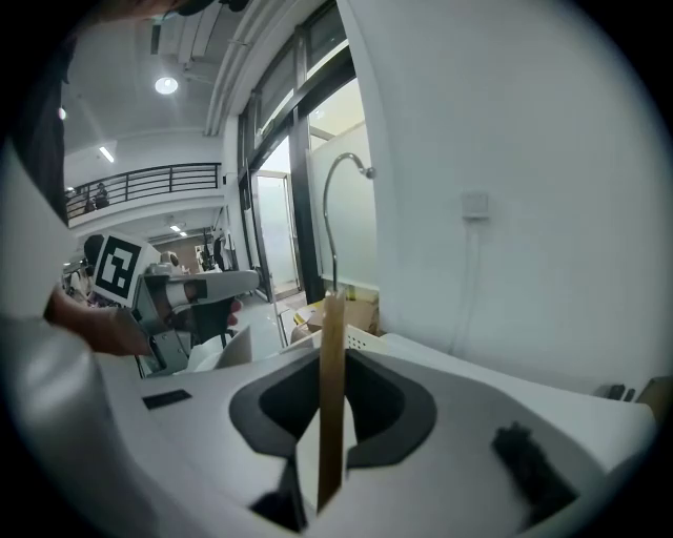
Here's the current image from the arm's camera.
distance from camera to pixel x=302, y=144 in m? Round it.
1.3 metres

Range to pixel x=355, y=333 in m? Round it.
0.4 metres

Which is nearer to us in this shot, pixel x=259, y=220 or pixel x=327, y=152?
Pixel x=327, y=152

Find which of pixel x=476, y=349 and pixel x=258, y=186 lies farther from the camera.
Pixel x=258, y=186

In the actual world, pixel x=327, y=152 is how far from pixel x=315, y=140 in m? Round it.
0.4 metres

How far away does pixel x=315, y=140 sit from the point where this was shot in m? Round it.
1.4 metres

